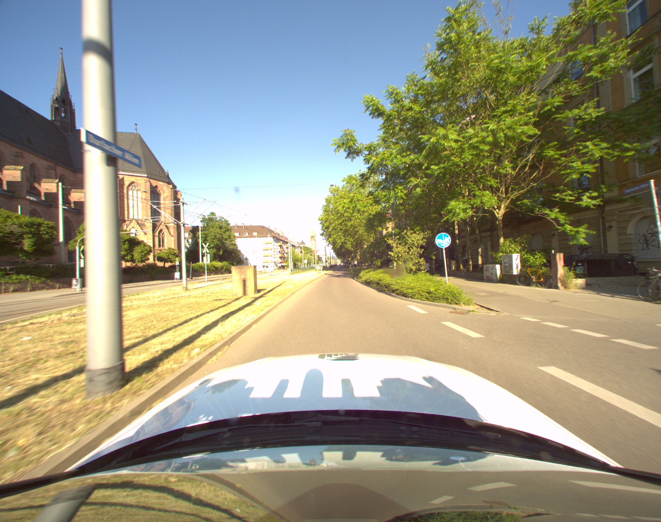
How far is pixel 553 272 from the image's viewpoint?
35.6ft

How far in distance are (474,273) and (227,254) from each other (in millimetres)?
75205

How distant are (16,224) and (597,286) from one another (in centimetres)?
4032

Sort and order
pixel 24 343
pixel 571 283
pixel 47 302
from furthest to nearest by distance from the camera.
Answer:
pixel 47 302
pixel 571 283
pixel 24 343

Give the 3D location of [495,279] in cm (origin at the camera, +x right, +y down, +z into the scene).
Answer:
(929, 116, 1436)

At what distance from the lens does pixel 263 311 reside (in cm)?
790

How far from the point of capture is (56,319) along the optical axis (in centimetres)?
924

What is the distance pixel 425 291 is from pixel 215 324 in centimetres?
730

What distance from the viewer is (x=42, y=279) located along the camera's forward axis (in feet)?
81.9

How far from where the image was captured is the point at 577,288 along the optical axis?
10332 millimetres

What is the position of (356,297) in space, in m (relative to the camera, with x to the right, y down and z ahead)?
(1.03, 1.77, 11.83)

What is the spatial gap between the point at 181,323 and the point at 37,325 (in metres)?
5.94

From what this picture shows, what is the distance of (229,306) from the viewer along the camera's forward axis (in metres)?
9.84

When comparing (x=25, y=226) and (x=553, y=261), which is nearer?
(x=553, y=261)

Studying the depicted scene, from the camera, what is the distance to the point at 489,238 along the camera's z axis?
82.1ft

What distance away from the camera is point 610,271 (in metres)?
11.2

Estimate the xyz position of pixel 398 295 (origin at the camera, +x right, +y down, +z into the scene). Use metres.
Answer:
(2.89, 1.58, 11.22)

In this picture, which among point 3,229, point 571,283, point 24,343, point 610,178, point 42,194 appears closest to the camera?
point 24,343

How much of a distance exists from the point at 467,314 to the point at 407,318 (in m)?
2.06

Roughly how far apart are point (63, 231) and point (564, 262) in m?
44.7

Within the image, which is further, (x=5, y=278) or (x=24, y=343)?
(x=5, y=278)

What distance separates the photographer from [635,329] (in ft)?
16.8

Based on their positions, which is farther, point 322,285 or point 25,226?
point 25,226
